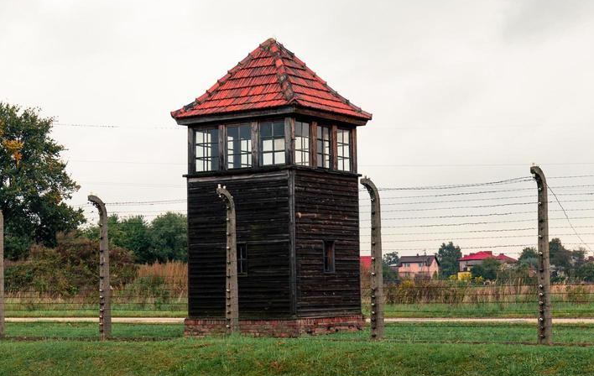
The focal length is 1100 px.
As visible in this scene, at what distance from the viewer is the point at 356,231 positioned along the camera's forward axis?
1231 inches

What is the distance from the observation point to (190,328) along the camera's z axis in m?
28.9

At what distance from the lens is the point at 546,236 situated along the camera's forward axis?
18957 millimetres

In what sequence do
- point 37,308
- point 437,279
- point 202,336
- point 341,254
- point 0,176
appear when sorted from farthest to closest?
point 0,176 → point 37,308 → point 437,279 → point 341,254 → point 202,336

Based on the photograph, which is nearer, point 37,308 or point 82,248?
point 37,308

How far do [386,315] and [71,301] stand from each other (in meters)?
19.4

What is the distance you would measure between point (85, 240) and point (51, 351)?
48828 mm

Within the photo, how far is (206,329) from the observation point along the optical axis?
28.8m

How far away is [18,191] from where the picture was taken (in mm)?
65232

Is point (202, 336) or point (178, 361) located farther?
point (202, 336)

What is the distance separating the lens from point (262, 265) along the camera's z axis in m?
29.0

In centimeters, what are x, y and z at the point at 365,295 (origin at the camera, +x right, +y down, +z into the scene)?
(254, 398, 4106)

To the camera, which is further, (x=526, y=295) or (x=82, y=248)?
(x=82, y=248)

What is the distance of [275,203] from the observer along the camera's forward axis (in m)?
28.7

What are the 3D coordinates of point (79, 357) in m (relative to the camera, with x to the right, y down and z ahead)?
(-3.93, 3.06, 19.86)

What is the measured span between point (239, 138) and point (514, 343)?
13.0 m

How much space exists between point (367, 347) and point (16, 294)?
37088 mm

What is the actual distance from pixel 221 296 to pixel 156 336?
425 cm

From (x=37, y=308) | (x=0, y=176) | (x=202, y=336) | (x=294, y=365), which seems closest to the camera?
(x=294, y=365)

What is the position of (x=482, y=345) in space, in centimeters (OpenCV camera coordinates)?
(292, 247, 1738)

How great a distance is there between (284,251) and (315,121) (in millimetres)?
3634

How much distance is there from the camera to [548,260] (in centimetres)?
1851

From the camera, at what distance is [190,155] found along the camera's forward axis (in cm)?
2987
